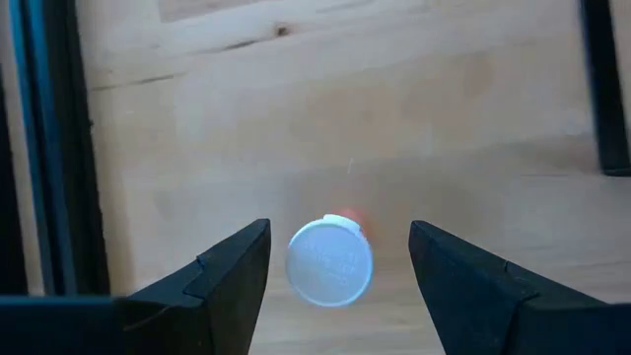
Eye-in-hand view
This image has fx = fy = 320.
Pixel 403,175 — depth, in cm? Digits only.
15.1
Depth reading at pixel 412,82, in cm? Digits only.
15.0
Any idea how far pixel 412,82 is from pixel 337,60, in cm? Digits only.
3.8
Tell me how far into the scene pixel 476,212 sits, measured from the camera. In cm, please. Digits only.
14.6
